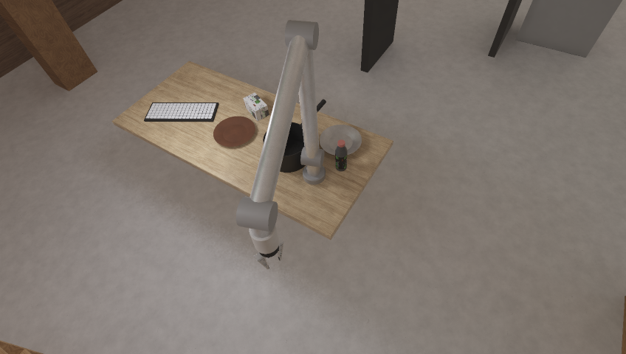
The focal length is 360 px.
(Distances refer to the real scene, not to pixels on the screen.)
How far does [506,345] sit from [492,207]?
76.6cm

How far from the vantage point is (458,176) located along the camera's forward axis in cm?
227.1

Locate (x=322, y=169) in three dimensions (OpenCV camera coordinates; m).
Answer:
(0.039, -0.033, 1.537)

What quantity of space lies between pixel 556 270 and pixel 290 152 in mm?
1515

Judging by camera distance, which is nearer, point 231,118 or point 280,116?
point 280,116

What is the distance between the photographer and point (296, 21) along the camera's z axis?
1007mm

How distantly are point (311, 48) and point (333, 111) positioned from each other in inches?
65.98

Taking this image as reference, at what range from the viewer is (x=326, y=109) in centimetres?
270.3

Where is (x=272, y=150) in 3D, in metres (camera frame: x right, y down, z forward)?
(-0.101, -0.067, 0.903)

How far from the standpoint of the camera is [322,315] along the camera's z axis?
1814 mm

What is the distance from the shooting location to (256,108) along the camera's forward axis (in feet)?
5.71

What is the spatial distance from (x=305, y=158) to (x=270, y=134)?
51.7 centimetres

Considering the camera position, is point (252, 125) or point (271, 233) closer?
point (271, 233)

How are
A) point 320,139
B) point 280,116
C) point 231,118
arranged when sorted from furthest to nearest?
point 231,118 → point 320,139 → point 280,116

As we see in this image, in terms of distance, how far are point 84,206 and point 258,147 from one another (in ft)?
4.56

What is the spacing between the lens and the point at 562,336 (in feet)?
5.55

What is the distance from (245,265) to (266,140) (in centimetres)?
125.1

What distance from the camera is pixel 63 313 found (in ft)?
6.22

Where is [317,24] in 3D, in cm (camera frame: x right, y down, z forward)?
(1.1, -42.9, 101.5)

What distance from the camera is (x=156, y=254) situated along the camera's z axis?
6.781 ft

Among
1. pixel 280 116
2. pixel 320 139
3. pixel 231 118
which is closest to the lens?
pixel 280 116

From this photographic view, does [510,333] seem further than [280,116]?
Yes

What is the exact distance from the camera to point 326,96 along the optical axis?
109.69 inches
